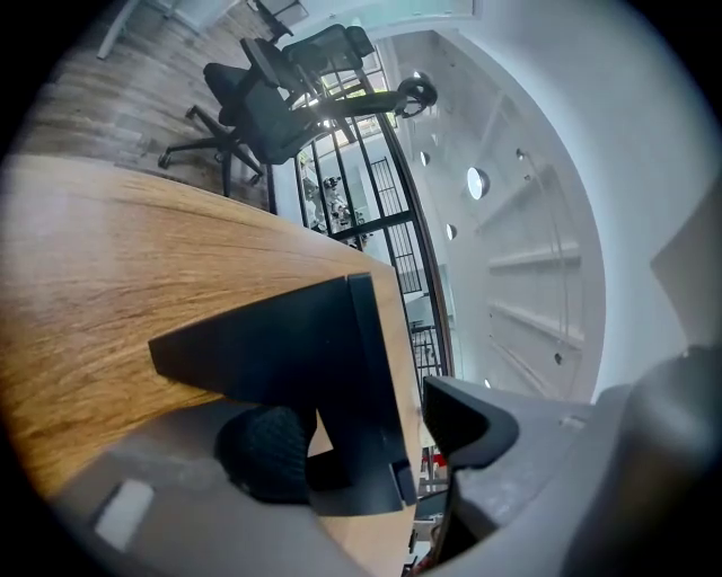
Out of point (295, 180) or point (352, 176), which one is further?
point (352, 176)

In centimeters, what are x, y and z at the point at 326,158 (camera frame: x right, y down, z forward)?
(-148.0, -512.7, 542.7)

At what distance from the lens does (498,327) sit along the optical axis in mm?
4813

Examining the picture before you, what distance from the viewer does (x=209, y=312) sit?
0.083 metres

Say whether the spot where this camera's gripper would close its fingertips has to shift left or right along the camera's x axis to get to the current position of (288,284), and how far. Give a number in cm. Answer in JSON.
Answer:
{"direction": "left", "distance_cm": 8.3}

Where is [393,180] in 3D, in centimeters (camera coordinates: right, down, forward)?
(106.3, -429.9, 581.9)

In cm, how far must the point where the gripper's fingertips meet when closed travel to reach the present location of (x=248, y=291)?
11.0

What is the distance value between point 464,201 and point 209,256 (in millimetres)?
6434

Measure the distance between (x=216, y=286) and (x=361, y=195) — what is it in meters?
6.829

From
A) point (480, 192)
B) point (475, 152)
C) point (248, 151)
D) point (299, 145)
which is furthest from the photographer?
point (475, 152)

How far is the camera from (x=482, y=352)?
5423 millimetres

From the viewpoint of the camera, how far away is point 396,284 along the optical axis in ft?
2.724

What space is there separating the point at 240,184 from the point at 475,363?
25.379 ft

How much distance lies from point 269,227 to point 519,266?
5.238 m

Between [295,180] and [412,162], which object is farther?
[412,162]

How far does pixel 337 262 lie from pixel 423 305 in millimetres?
6425

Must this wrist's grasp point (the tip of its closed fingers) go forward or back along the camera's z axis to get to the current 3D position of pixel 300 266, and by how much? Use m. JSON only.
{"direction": "forward", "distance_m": 0.070}

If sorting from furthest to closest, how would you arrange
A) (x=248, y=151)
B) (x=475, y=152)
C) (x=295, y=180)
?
(x=475, y=152)
(x=295, y=180)
(x=248, y=151)

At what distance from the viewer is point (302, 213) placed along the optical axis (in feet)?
4.007

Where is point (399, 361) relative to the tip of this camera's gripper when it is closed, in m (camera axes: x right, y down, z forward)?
(0.115, 0.194, 0.469)

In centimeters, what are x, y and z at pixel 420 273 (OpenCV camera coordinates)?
(197.6, -69.2, 596.0)

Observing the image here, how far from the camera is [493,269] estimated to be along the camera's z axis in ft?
15.716

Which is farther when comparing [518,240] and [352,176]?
[352,176]

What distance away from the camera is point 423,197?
18.224 ft

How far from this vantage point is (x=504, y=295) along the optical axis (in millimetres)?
4389

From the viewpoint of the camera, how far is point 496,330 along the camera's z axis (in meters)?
4.900

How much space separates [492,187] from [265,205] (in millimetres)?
5006
